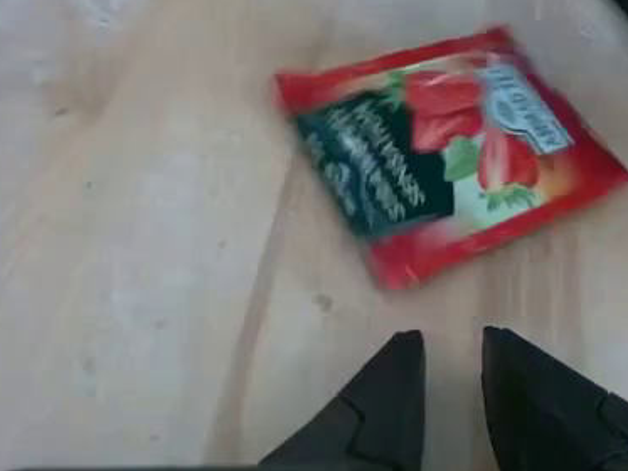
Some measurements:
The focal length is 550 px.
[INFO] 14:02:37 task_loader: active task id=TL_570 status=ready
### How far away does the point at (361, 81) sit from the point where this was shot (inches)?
5.3 in

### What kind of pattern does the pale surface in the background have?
Wood grain with darker streaks

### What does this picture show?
A red and dark green sachet with strawberries printed on it lies on a pale wooden surface, with two black gripper fingers at the bottom edge.

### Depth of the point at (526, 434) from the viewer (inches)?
2.9 in

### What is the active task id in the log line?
TL_570

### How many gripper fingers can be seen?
Two

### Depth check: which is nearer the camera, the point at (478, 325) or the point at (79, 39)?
the point at (478, 325)

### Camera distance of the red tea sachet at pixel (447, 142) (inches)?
5.0 in

